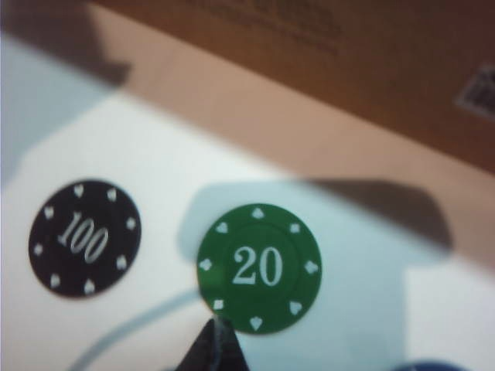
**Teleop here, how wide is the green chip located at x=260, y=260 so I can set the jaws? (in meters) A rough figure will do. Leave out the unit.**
0.04

